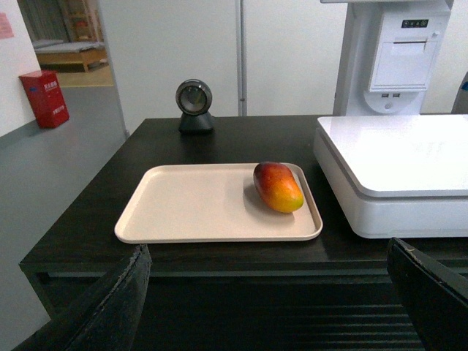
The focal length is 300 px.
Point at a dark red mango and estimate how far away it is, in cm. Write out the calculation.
Pixel: (278, 187)
Opposite edges: (259, 196), (295, 178)
Size in the image = sqrt((295 - 259)^2 + (196 - 178)^2) = 40 px
True size: about 6.1 cm
Distance = focal length * true size / size in the image = 300 * 6.1 / 40 = 45.8 cm
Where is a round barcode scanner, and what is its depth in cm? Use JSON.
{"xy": [195, 104], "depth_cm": 75.2}
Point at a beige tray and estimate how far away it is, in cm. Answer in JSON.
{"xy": [197, 209], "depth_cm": 48.4}
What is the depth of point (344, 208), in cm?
42.8
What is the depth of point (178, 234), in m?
0.430
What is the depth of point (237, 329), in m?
0.432
